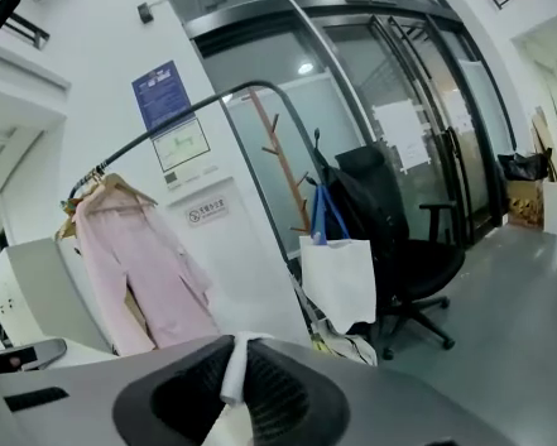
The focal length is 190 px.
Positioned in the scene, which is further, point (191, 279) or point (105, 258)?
point (191, 279)

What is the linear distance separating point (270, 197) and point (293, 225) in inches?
10.82

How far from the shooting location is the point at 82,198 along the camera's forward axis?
45.7 centimetres

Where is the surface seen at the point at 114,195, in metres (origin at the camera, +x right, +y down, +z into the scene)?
(-0.613, -0.122, 0.558)

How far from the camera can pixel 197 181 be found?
0.98 m

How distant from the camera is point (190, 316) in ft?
2.28

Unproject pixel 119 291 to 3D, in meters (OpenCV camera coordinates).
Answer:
(-0.452, 0.194, 0.406)

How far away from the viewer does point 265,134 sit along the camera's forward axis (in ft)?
4.50

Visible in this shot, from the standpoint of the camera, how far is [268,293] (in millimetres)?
1121

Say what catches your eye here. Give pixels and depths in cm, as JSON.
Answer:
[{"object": "pink garment", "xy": [145, 276], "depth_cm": 54.3}, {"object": "rail", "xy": [196, 106], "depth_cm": 57.4}]

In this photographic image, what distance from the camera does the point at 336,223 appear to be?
63.3cm

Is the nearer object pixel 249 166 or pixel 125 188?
pixel 125 188

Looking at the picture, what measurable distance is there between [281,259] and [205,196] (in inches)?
22.47

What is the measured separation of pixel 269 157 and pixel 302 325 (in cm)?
119.7

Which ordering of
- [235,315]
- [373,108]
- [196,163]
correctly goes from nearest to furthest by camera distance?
[196,163] < [235,315] < [373,108]

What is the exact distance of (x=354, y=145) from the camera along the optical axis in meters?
1.47

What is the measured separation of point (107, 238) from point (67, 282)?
117.5 centimetres

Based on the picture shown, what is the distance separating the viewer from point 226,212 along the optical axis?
1.06 m
